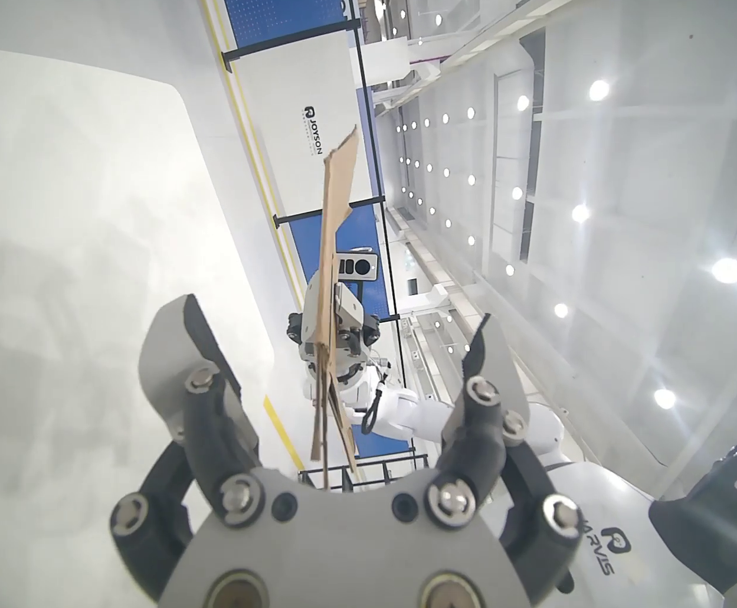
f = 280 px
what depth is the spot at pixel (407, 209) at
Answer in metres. 7.269
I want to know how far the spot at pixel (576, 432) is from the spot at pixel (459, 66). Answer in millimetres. 6131
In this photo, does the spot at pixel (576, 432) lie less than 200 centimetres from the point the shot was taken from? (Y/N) N
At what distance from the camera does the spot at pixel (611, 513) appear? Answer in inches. 14.1
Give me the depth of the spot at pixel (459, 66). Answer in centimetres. 486.9
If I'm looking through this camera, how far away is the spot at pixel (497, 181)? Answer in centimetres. 477.6
